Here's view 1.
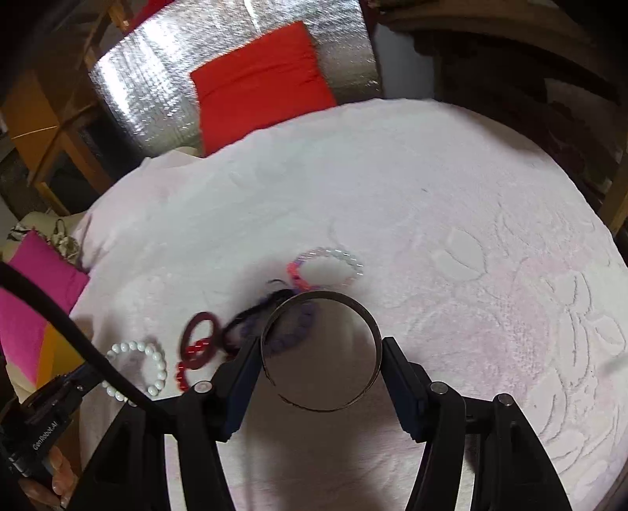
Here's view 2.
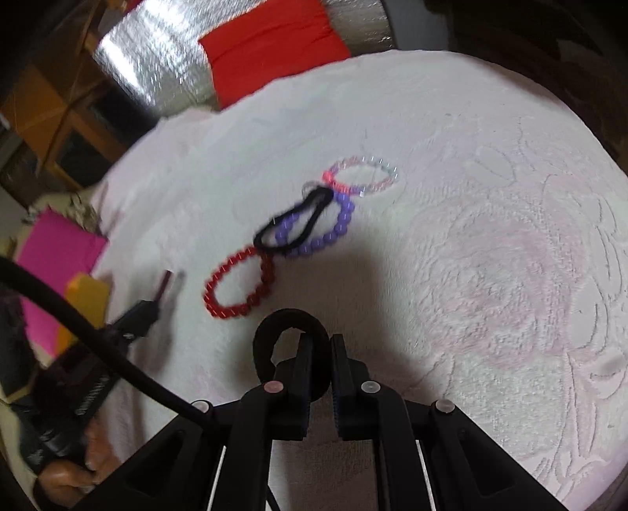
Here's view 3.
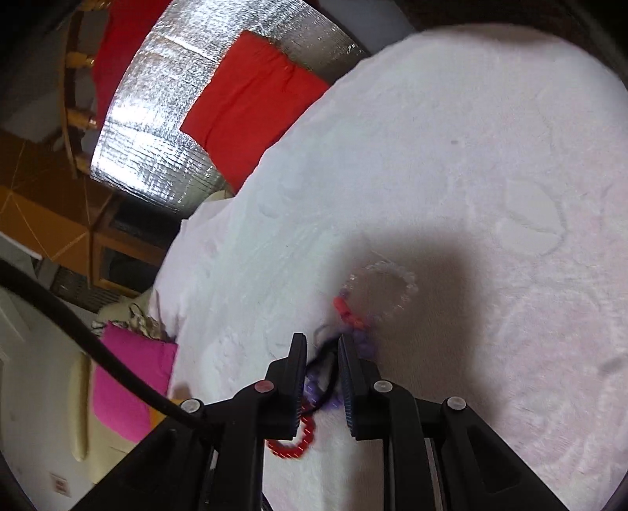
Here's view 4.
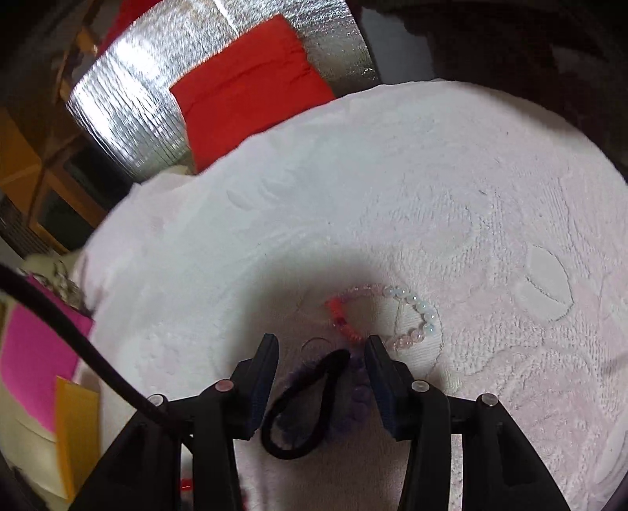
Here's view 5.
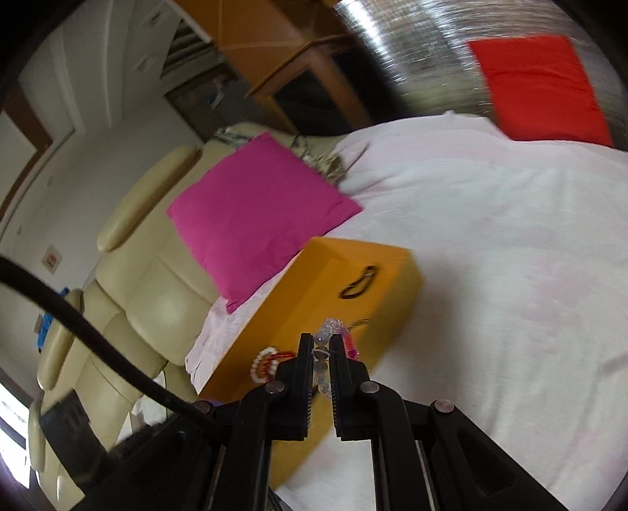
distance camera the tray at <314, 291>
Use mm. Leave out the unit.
414

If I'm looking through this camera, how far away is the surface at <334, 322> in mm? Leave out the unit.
143

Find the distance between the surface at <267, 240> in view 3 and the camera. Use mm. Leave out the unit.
312

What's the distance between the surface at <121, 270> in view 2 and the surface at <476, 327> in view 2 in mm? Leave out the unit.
461

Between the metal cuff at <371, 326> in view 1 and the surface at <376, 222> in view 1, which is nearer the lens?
metal cuff at <371, 326> in view 1

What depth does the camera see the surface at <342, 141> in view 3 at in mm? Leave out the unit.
264

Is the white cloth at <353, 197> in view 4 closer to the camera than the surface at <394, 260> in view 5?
yes

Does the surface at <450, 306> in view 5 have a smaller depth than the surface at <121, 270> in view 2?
yes

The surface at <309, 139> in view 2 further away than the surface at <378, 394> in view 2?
yes

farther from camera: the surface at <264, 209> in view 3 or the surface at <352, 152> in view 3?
surface at <264, 209> in view 3

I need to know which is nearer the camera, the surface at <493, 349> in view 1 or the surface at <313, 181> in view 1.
surface at <493, 349> in view 1

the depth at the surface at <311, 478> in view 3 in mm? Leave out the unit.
142

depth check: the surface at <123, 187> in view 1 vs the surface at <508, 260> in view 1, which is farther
surface at <123, 187> in view 1

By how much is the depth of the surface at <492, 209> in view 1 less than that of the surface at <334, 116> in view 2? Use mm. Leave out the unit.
54

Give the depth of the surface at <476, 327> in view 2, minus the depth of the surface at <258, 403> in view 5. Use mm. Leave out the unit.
46

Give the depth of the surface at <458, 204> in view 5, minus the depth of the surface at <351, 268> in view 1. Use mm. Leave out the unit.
157

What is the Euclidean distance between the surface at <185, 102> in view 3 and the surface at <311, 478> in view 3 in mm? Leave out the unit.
978

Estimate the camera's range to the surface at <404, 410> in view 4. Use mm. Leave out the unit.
70

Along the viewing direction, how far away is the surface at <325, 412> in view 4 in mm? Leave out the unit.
117

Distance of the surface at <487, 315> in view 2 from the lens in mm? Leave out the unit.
113

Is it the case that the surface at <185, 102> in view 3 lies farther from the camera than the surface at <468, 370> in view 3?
yes

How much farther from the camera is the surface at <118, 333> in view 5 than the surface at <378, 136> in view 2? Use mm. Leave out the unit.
426

